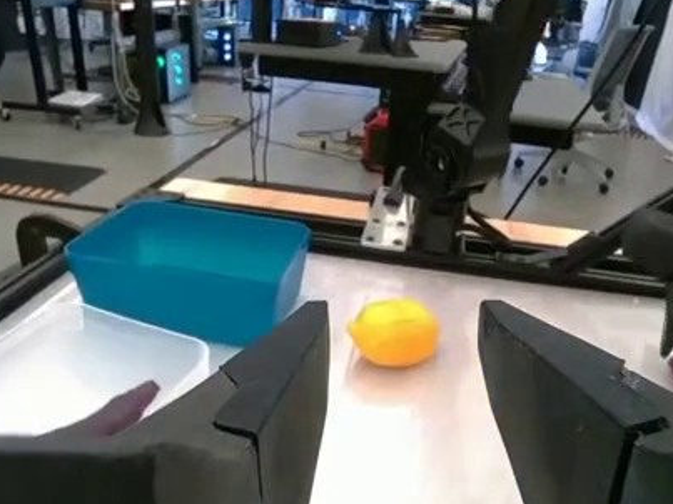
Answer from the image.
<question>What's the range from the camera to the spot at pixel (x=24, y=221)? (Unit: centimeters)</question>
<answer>Around 58.0 cm.</answer>
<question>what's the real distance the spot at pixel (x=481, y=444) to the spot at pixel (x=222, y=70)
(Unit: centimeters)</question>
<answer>Around 548.3 cm.</answer>
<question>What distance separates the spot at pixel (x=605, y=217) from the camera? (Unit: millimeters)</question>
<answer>Around 2973 mm.</answer>
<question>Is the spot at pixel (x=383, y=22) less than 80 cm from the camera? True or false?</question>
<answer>False.</answer>
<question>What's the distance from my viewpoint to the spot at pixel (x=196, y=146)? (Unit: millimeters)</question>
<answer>Around 3689 mm.</answer>
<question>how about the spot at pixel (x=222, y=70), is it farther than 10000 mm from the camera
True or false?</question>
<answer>False.</answer>
